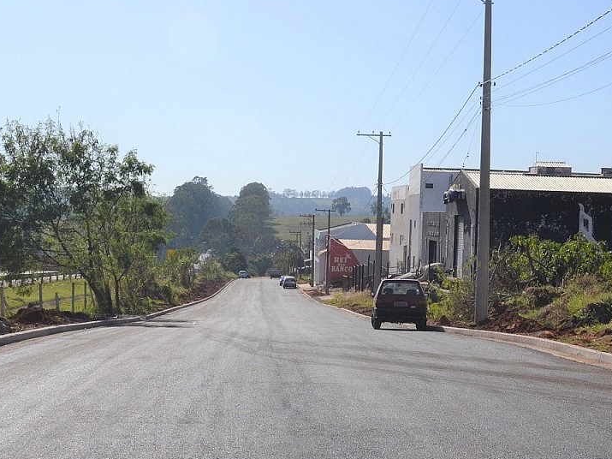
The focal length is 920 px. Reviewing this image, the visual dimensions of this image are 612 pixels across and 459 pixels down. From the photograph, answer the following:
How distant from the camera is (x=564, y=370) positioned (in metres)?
15.0

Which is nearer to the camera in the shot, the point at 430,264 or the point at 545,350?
the point at 545,350

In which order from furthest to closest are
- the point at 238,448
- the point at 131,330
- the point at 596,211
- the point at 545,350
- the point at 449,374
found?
the point at 596,211
the point at 131,330
the point at 545,350
the point at 449,374
the point at 238,448

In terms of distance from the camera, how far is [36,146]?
118 ft

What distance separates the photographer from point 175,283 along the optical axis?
68288mm

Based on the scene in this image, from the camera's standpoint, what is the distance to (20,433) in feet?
28.5

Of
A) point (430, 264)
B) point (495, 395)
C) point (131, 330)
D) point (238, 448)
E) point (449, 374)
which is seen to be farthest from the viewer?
point (430, 264)

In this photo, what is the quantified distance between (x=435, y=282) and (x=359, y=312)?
15.0 feet

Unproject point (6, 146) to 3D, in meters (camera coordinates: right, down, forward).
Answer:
(-11.68, -3.22, 35.68)

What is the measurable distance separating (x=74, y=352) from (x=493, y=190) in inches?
1287

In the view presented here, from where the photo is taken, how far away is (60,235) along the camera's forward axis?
3678cm

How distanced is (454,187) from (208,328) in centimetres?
2545

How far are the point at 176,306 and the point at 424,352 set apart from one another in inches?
1530

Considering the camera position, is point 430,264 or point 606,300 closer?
point 606,300

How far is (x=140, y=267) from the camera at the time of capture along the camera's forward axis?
1761 inches

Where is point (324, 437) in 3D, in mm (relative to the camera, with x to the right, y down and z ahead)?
(179, 1978, 8693)

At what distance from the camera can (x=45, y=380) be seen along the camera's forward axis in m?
12.6

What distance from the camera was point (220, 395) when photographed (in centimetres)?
1132

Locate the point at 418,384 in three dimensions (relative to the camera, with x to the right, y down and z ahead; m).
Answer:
(1.55, 2.14, 12.69)

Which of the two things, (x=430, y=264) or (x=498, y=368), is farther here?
(x=430, y=264)

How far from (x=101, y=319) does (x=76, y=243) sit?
14.9 ft

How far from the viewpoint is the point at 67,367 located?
14193 millimetres

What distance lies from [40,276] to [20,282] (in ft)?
4.79
